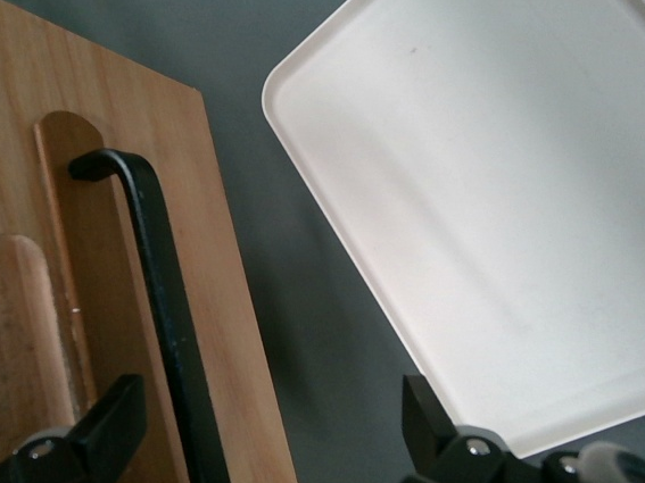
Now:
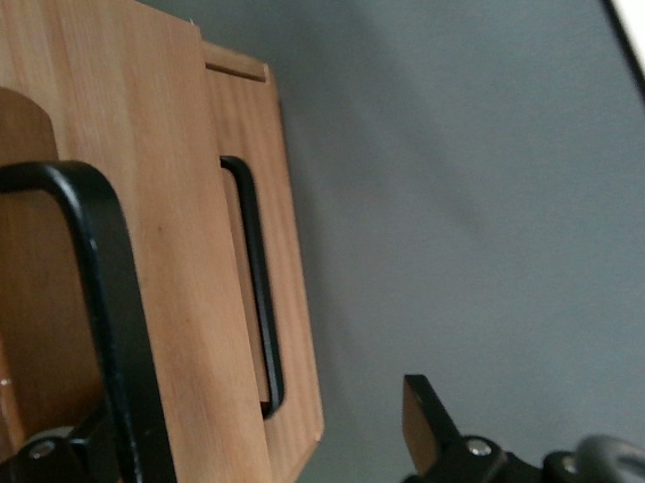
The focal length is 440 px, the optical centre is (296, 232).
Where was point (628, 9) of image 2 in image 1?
[285, 143]
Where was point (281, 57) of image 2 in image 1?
hidden
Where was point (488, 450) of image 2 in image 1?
on the gripper
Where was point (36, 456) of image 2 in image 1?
on the gripper
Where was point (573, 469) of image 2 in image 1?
on the gripper
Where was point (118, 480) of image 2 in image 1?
on the gripper
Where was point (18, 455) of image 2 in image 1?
on the gripper
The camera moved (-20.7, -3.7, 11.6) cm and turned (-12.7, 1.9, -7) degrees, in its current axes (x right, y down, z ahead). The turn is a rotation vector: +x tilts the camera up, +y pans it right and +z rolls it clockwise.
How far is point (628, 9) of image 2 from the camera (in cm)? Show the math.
Match in image 1: (285, 143)
Lens distortion: small
With the camera's turn undone = (285, 143) rotated by (12.7, -1.9, 7) degrees = (287, 33)
Disparity in x = 287 - 628 = -341 px
Pixels from centre = 287 - 296 = -9 px
Depth = (focal length · move right - pixels from centre · move ahead) / disparity = (440 · (-20.7) - (-9) · 11.6) / (-341) = (-9108 - (-104.4)) / (-341) = -9003.6 / (-341) = 26.4 cm
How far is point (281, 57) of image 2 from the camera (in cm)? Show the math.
Match in image 1: hidden, so can't triangulate
Estimated depth ≈ 35.8 cm
